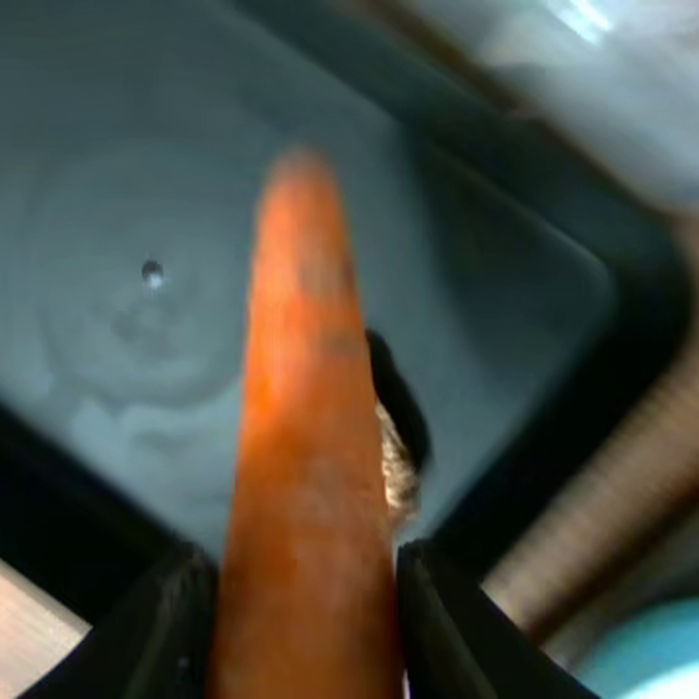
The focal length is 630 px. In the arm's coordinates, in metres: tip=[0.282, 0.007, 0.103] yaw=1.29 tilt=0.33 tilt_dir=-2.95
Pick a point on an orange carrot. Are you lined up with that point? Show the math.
Orange carrot: at (307, 643)
Where the gripper would land: (295, 573)
Offset right in the image ≈ 0.005 m
Offset up in the image ≈ 0.001 m
Image right, in the arm's axes = (cos(yaw), sin(yaw)) = (cos(1.29), sin(1.29)) = (0.277, 0.961)
Image up, in the arm's axes = (-sin(yaw), cos(yaw)) = (-0.961, 0.277)
Move = offset right × image right + offset up × image up = 0.005 × (0.277, 0.961) + 0.001 × (-0.961, 0.277) = (0.000, 0.005) m
Goal = tip + move = (0.282, 0.007) + (0.000, 0.005) = (0.282, 0.012) m
Distance to move = √(0.000² + 0.005²) = 0.005 m
Lined up (within 0.02 m)? 0.005 < 0.02, so yes
